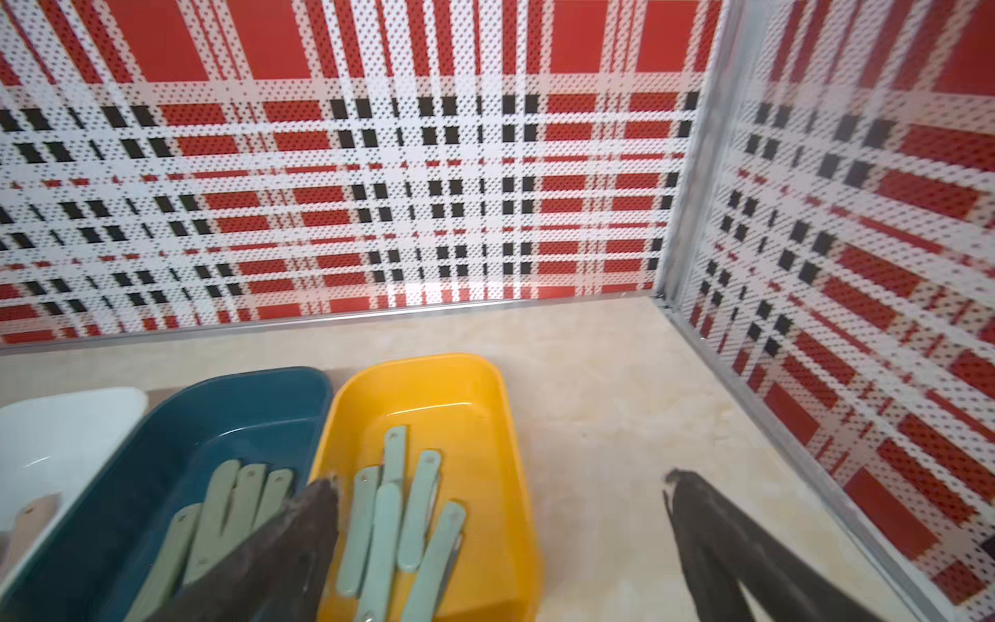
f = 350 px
1. What's the forward offset of the yellow plastic tub at pixel 443,396 from the fingertips along the tool axis? Tell me briefly.
Looks like 255 mm.
2. sideways offset the yellow plastic tub at pixel 443,396 vs gripper
Tell me briefly.
66 mm to the left, more or less.
